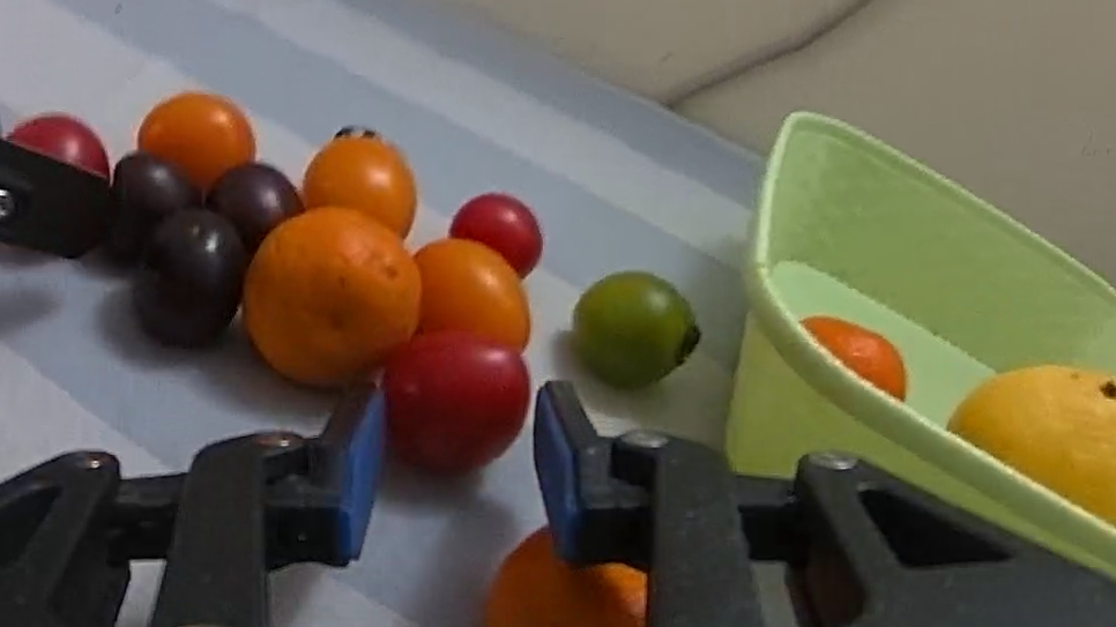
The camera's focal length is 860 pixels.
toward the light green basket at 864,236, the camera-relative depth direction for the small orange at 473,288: farther
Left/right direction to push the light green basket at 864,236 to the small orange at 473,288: left.
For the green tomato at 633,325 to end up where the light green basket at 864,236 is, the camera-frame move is 0.111 m right, 0.017 m up and 0.090 m forward.
